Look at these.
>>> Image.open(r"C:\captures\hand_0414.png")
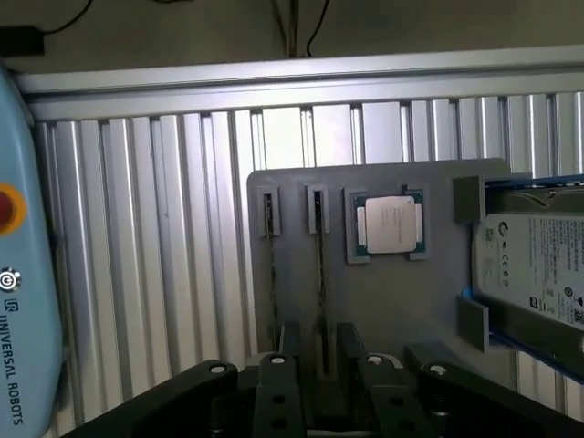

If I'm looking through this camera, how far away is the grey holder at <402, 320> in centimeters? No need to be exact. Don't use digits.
twenty-nine centimetres

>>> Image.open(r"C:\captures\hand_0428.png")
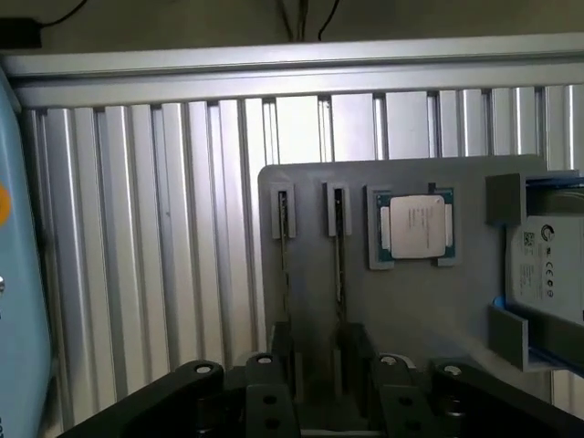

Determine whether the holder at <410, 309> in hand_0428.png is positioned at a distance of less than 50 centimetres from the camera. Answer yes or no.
yes

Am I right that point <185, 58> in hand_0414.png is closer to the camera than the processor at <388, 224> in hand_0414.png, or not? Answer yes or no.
no

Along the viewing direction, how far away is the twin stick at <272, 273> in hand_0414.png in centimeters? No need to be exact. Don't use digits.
twenty-eight centimetres

